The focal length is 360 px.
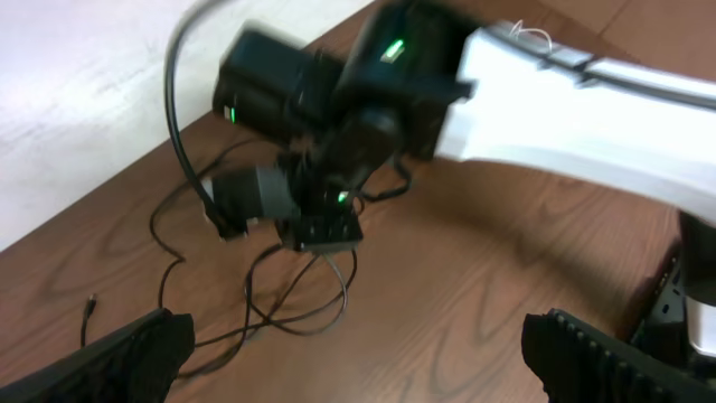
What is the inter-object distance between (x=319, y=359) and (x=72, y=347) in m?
0.325

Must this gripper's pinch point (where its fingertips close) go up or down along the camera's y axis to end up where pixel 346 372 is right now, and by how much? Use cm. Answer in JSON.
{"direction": "down", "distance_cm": 19.4}

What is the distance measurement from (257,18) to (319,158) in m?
0.438

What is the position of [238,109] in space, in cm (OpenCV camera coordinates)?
(-8.3, -6.3, 24.6)

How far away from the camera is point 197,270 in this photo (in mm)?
526

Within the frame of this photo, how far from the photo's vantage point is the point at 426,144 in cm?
20.9

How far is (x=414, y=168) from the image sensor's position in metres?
0.624

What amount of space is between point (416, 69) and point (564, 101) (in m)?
0.077

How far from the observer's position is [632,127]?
183 mm

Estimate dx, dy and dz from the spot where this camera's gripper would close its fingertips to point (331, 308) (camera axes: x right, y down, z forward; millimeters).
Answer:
(-40, 118, 422)

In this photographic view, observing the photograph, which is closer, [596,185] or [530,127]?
[530,127]

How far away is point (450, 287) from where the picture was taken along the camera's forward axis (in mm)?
543

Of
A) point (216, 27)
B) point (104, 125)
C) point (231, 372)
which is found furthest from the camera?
point (216, 27)

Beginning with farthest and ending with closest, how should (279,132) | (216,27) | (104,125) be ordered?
1. (216,27)
2. (104,125)
3. (279,132)

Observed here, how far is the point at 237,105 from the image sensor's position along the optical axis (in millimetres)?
244

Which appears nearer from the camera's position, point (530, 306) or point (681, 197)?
point (681, 197)

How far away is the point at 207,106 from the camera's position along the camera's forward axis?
633 millimetres

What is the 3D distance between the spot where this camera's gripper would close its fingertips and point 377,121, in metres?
0.123

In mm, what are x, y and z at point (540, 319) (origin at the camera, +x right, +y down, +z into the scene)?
(45, 30, 91)

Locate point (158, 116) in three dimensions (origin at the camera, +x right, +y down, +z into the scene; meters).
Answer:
(-0.319, -0.134, 0.569)

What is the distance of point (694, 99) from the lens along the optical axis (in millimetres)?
184

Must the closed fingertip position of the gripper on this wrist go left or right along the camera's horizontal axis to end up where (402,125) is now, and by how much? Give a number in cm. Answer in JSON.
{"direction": "right", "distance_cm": 2.3}

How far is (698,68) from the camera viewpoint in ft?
2.359

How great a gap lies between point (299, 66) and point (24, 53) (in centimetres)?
35.6

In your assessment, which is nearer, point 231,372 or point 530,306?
point 231,372

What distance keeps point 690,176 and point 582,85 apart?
7.7 centimetres

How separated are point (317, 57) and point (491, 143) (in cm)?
12.7
